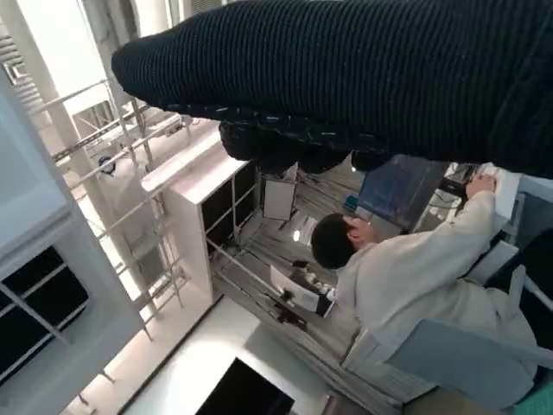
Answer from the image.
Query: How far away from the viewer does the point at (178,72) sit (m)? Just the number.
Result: 0.078
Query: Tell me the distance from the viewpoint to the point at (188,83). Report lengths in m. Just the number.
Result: 0.079
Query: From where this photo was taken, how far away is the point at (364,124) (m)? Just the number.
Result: 0.066
